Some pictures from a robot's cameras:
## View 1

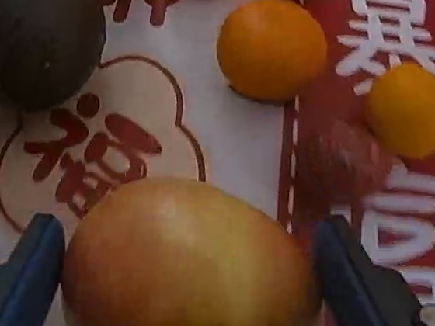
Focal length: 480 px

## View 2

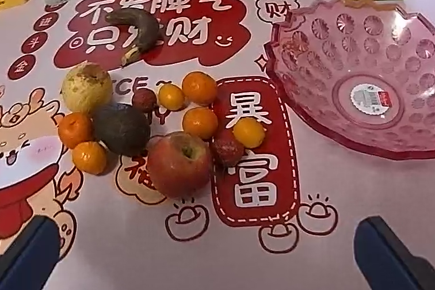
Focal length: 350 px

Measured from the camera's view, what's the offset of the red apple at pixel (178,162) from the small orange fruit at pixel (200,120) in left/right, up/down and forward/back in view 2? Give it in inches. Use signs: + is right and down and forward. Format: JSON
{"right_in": -0.8, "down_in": 1.5, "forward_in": -2.3}
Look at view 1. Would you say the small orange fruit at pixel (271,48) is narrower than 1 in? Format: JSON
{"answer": false}
